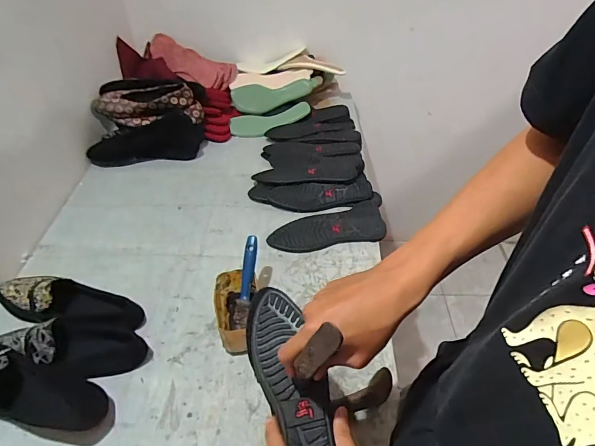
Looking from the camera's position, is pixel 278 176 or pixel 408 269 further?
pixel 278 176

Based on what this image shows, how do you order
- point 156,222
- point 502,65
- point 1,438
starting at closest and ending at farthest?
point 1,438 < point 156,222 < point 502,65

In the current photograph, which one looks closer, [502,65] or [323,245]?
[323,245]

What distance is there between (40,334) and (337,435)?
0.477m

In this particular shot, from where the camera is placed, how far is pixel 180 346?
2.168 feet

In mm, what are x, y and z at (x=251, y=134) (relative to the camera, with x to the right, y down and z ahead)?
(-124, -245, 1092)

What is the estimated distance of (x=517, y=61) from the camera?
1.330 m

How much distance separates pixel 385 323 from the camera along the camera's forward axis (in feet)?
1.185

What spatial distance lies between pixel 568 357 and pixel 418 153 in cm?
136.9

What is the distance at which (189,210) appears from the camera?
0.890 metres

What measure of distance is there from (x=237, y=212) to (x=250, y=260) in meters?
0.214

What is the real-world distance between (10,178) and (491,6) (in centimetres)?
136.5

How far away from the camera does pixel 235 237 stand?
2.730 feet

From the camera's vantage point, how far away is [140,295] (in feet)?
2.378

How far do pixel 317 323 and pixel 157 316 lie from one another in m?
0.422

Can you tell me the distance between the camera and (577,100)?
0.298 meters

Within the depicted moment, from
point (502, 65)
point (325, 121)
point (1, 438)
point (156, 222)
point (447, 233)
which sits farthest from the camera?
point (502, 65)

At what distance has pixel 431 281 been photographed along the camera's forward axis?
0.366 meters

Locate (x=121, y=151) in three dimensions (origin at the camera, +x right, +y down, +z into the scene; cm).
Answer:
(-42.9, -17.7, 100.3)

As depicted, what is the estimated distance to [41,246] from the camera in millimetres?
812

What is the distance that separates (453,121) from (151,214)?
1117mm

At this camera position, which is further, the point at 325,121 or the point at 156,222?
the point at 325,121

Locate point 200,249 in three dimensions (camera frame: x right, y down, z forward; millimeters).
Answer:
(-193, 53, 805)
